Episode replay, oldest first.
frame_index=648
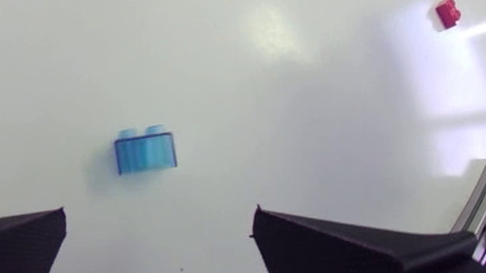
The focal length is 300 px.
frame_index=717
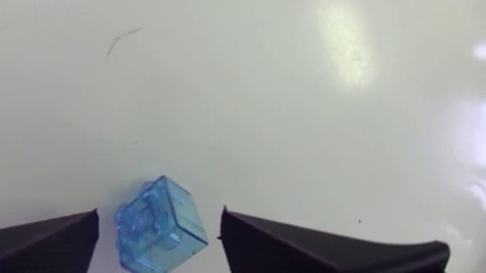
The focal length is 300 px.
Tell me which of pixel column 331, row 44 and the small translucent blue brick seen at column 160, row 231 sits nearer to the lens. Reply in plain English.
It's the small translucent blue brick seen at column 160, row 231.
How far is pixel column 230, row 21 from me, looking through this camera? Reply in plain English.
Close to 14.0 centimetres.
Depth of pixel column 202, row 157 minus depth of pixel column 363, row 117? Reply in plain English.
Looks like -2.4 centimetres.
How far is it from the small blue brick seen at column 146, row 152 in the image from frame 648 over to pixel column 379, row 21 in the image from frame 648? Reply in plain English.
roughly 25.0 centimetres
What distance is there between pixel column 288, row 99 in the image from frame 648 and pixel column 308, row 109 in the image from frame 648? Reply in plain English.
My estimate is 1.8 centimetres.
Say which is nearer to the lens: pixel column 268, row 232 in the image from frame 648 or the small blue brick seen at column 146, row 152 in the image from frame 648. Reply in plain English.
Pixel column 268, row 232 in the image from frame 648, I think.
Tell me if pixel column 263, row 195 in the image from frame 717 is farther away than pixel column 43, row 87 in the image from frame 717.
Yes.
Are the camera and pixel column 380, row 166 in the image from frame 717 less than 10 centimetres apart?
No.
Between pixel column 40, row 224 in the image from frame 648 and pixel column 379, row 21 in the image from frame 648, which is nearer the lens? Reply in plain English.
That would be pixel column 40, row 224 in the image from frame 648.
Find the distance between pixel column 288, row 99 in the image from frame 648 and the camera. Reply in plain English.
21.7 centimetres from the camera.
